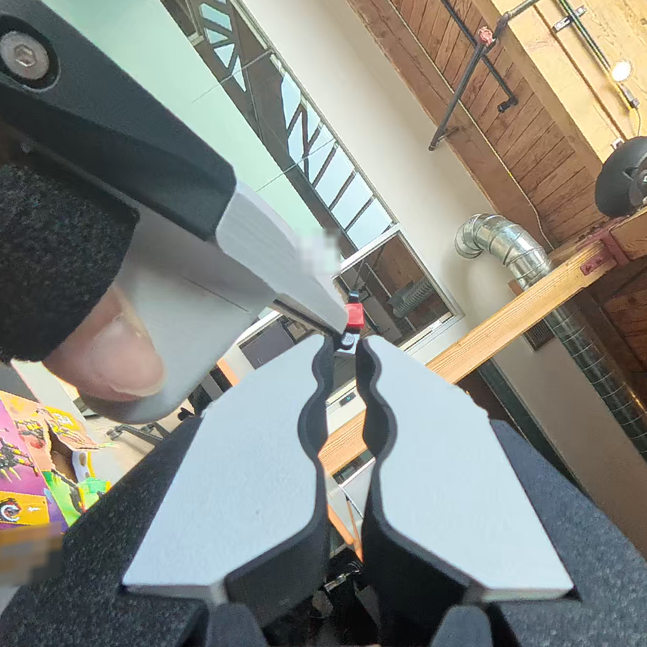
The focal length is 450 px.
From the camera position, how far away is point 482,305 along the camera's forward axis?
157.71 inches

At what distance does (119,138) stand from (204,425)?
0.175 ft

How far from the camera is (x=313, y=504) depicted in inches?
2.84

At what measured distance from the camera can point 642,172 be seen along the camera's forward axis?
2.380 meters

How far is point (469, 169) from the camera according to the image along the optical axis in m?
4.165

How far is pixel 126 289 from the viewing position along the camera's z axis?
99 millimetres

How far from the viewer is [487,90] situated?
3.803m

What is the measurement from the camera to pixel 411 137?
13.806 feet

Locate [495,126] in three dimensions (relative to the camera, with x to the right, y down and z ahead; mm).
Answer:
(1478, -1628, 3941)

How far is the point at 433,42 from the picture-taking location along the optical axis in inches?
160.85

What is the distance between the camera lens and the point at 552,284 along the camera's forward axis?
104.48 inches

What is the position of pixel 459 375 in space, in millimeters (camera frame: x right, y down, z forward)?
(804, 319, 2550)

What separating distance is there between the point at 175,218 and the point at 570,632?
9.4cm

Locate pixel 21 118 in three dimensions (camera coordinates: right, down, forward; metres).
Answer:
(-0.045, -0.030, 0.075)
